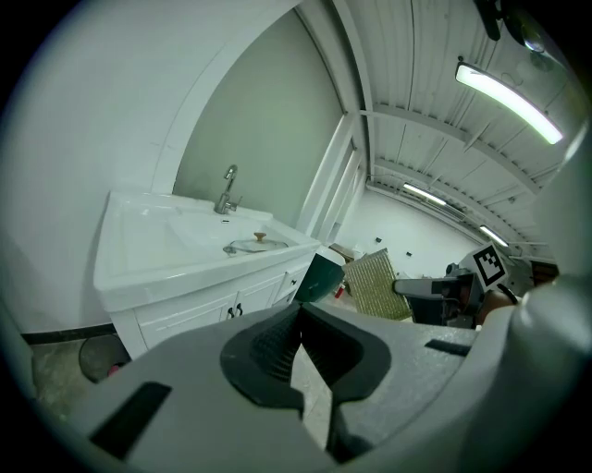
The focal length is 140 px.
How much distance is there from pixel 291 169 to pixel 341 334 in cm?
151.5

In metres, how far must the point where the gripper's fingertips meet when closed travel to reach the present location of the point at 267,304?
0.67

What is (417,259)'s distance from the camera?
3.58 meters

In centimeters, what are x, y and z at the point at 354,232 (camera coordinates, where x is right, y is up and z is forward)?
(188.4, 13.0, 433.8)

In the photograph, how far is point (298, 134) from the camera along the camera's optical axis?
1.20m

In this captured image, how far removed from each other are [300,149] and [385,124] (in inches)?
71.17

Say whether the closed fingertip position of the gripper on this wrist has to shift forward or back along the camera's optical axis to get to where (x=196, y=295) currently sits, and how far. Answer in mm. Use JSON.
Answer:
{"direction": "forward", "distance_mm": 186}

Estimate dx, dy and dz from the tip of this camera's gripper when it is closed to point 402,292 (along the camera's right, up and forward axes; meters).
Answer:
(0.159, -0.035, 0.071)

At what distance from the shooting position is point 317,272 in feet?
4.46

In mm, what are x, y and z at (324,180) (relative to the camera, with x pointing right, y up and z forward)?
(378, 766, 1821)

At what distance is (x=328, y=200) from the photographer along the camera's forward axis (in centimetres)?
258.4

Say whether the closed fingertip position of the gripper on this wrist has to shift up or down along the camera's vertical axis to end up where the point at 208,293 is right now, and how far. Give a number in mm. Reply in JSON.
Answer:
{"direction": "down", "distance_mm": 102}

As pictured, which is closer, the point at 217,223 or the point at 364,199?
the point at 217,223

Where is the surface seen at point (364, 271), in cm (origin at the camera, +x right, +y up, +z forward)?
(12.4, -6.4, 23.6)

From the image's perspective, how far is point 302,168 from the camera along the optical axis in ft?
4.96

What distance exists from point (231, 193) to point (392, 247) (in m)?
4.63

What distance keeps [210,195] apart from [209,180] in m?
0.10

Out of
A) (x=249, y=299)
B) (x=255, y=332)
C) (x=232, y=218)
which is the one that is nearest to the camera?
(x=255, y=332)

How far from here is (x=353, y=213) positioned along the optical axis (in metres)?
4.34

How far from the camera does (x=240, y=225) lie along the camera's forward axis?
0.80 metres

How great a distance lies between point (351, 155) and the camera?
254.0 cm

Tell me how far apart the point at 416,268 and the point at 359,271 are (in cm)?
507.7

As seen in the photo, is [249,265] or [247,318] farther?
[249,265]

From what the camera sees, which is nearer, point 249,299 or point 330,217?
point 249,299

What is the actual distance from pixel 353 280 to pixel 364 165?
12.457ft

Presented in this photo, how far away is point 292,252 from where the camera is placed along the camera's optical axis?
0.62 metres

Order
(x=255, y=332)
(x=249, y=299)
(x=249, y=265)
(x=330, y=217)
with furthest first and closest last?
(x=330, y=217) → (x=249, y=299) → (x=249, y=265) → (x=255, y=332)
